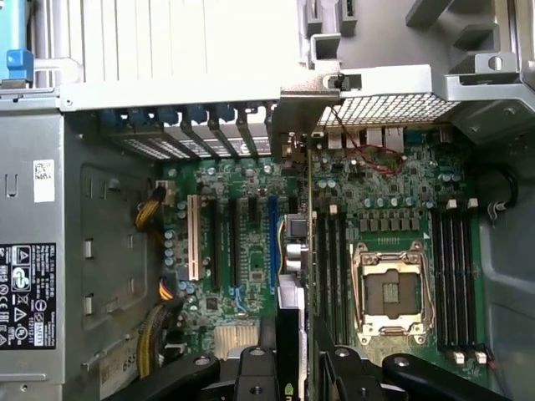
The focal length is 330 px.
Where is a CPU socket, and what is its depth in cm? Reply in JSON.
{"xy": [390, 280], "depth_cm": 32.8}
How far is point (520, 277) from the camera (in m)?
0.276
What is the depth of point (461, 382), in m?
0.084
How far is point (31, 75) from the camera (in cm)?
21.3
